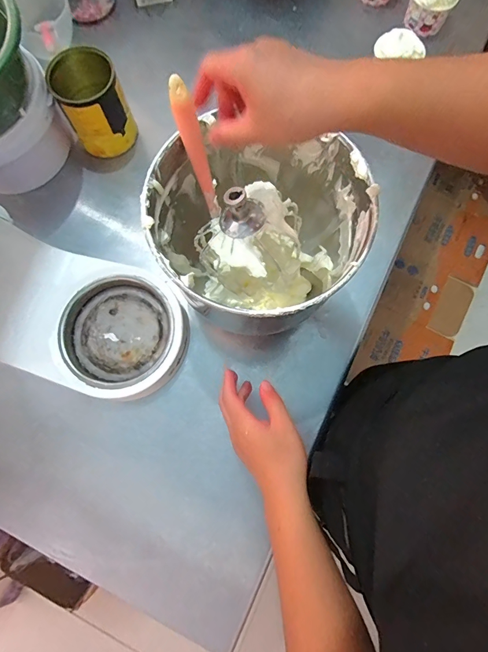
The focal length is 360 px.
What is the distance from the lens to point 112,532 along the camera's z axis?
1.601 ft

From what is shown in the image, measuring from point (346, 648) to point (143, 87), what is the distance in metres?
0.883

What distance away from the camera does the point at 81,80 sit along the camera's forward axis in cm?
53.4

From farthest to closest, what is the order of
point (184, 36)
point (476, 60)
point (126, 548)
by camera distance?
point (184, 36), point (126, 548), point (476, 60)

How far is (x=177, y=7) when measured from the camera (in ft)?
2.291

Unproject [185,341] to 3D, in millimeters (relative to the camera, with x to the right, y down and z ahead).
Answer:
(-84, 23, 521)

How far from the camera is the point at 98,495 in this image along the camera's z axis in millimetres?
498

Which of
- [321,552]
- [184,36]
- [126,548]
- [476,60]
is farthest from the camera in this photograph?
[184,36]

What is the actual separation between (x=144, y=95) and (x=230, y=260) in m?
0.527

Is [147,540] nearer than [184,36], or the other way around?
[147,540]

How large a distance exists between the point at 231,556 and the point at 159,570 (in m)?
0.097

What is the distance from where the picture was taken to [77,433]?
52.0 centimetres

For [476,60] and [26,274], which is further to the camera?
[26,274]

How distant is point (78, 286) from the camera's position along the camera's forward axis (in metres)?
0.520

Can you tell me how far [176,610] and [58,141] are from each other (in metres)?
0.709

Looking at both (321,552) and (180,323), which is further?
(180,323)

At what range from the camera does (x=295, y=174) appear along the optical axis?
1.517 feet

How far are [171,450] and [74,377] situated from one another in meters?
0.170

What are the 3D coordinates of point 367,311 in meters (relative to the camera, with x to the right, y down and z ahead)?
(0.194, -0.023, 0.563)

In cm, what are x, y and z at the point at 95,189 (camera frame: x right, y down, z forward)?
(-25.4, -23.3, 61.2)

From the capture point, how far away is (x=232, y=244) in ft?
1.317

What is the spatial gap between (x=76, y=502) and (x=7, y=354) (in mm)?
221

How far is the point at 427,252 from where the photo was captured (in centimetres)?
147.8
